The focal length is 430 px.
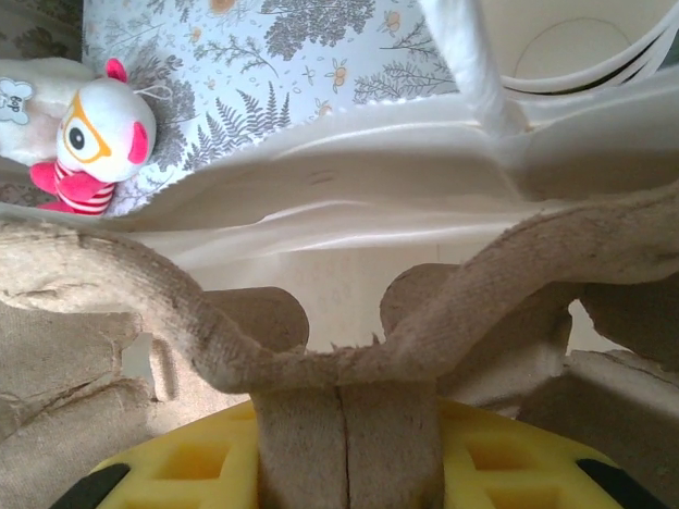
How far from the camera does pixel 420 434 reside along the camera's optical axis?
61 mm

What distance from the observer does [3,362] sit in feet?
0.334

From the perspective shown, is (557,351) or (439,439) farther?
(557,351)

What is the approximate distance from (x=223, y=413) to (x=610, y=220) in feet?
0.245

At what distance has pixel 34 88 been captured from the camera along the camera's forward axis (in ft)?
1.635

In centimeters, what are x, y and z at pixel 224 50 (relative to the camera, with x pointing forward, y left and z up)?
(45.2, 12.3, 21.8)

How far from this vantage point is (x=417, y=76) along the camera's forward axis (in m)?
0.340

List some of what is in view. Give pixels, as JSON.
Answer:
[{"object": "carrier", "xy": [321, 350]}]

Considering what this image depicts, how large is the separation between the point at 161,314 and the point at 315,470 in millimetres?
32

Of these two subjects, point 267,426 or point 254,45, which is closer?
point 267,426

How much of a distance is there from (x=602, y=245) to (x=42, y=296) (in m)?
0.101

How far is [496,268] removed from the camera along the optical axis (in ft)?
0.205

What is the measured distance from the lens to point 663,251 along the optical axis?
0.072 metres

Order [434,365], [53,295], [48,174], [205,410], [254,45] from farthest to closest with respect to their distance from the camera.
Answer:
[48,174] → [254,45] → [205,410] → [53,295] → [434,365]

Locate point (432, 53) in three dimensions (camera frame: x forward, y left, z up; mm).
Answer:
(334, -74, 159)

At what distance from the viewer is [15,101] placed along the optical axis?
490 millimetres

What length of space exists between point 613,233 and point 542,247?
0.043ft

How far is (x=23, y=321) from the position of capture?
0.100m
